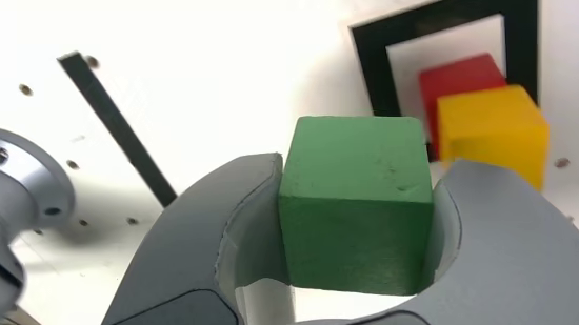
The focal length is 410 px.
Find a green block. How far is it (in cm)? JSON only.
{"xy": [355, 207], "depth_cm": 10.2}
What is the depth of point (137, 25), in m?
0.25
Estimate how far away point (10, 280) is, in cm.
31.0
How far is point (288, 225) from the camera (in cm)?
10.9
